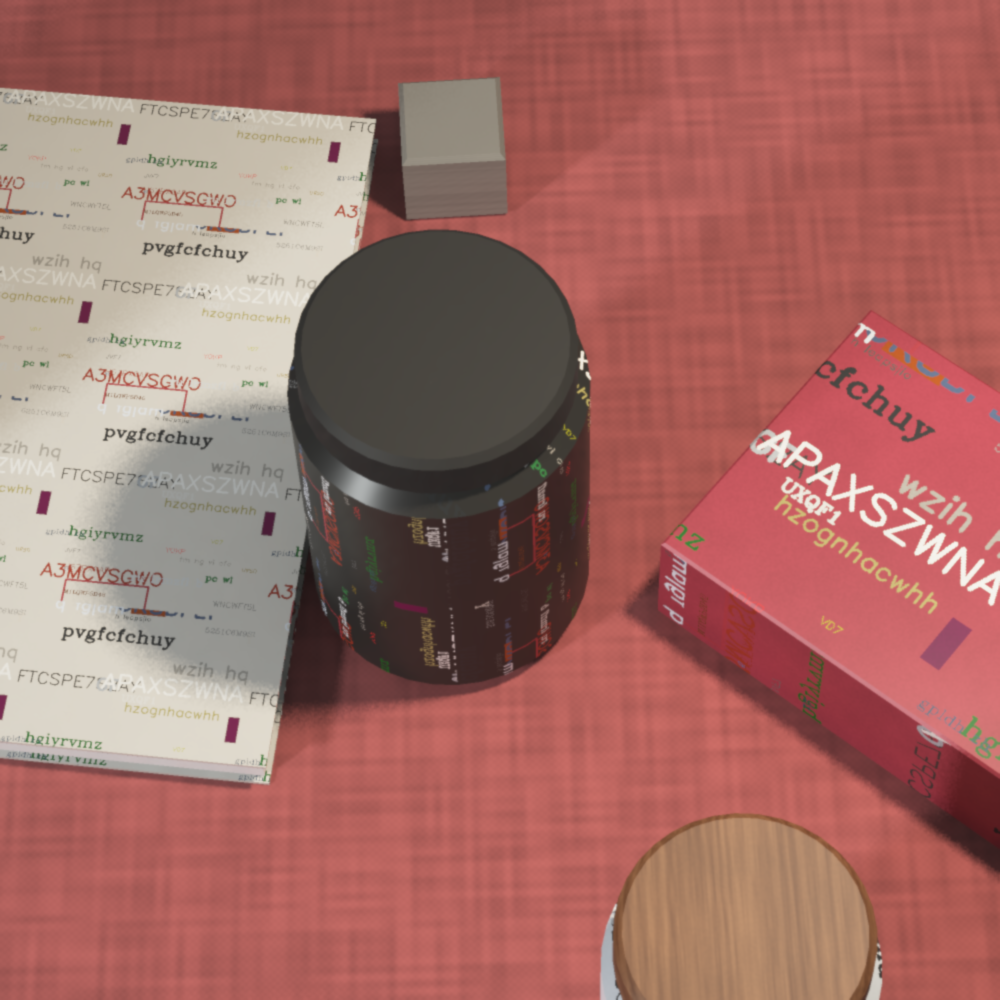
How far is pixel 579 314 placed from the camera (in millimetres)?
896

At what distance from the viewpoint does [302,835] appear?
81.8 centimetres

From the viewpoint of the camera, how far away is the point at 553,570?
80.2 centimetres

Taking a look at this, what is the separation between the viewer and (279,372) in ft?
2.872

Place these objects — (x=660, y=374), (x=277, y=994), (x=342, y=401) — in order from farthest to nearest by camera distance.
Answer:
(x=660, y=374)
(x=277, y=994)
(x=342, y=401)

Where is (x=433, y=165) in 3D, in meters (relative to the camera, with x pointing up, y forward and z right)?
(0.095, 0.889, -0.019)

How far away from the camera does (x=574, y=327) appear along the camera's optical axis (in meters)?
0.757

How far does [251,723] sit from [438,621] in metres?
0.061

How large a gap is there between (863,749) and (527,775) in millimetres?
89

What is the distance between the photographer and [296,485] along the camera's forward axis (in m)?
0.857

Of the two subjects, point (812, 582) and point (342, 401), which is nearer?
point (342, 401)

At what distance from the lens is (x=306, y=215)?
0.901m

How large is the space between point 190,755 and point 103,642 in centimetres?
4.2

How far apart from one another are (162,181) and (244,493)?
108mm

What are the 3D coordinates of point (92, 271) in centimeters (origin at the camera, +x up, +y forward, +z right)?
(6.5, 89.3, -11.6)

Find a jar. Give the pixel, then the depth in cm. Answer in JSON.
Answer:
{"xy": [443, 455], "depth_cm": 73.8}

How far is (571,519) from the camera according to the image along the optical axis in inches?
31.18

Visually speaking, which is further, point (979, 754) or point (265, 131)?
point (265, 131)
